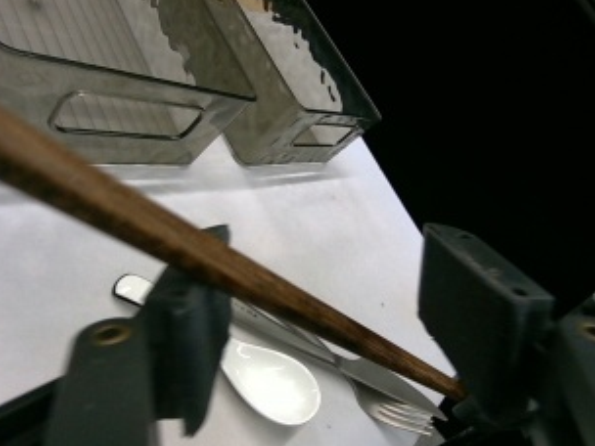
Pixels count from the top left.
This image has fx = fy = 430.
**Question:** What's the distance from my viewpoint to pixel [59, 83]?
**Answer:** 18.2 cm.

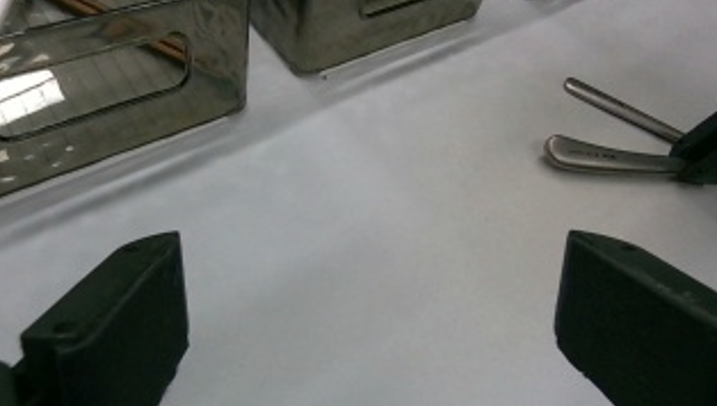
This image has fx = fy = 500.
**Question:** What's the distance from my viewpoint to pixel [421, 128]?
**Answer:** 28.4 cm.

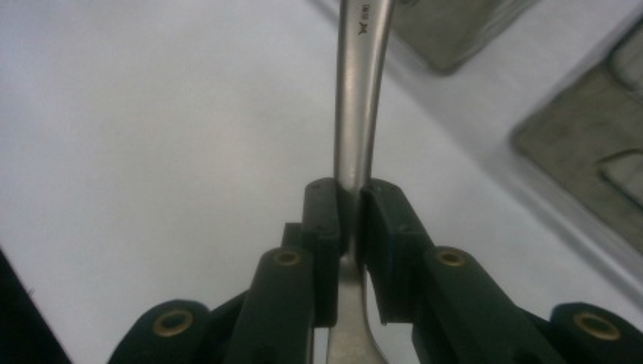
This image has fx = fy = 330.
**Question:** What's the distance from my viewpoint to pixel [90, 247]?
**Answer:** 19.6 cm.

